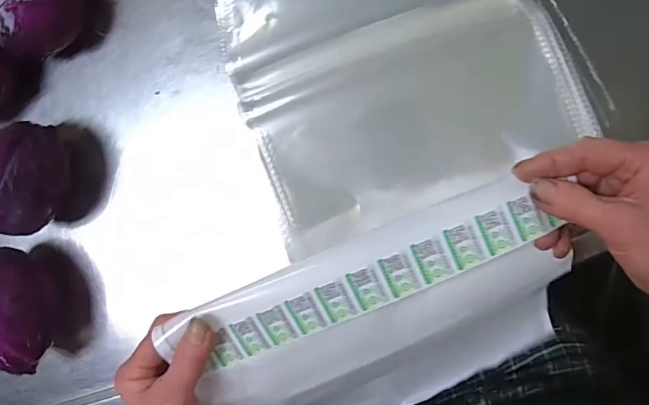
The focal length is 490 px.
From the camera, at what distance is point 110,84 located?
467 millimetres

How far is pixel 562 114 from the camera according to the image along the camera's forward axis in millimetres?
352

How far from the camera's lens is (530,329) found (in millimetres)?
402

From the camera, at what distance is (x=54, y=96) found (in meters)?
0.477

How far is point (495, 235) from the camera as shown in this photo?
0.865ft

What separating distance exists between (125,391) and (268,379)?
100 mm

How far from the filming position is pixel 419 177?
1.225 ft

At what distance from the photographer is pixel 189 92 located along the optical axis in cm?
44.5

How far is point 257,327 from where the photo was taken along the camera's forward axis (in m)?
0.290

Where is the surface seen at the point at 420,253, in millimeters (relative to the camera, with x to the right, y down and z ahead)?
(54, 29, 270)

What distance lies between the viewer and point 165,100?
0.454m

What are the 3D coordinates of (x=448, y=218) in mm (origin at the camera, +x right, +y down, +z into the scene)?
(69, 9, 269)

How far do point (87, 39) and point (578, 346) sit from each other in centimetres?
67.0

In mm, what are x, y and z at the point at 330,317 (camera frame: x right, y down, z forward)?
(3, 67, 284)
